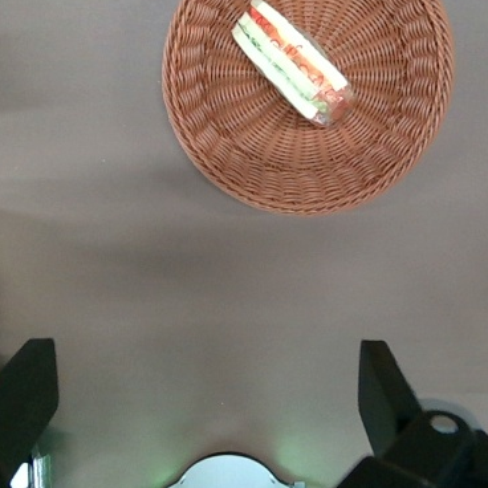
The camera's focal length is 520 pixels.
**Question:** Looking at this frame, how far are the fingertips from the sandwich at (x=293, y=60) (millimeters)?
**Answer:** Roughly 356 millimeters.

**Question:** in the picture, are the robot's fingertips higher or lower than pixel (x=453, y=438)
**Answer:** In the picture, the robot's fingertips appear higher than pixel (x=453, y=438).

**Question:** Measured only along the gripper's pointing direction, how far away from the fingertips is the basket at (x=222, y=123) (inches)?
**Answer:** Something like 16.7 inches.

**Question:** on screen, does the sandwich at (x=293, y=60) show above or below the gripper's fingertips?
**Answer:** The sandwich at (x=293, y=60) appears above the gripper's fingertips in the camera image.

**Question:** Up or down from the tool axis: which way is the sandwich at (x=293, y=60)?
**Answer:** It's up in the gripper's frame.

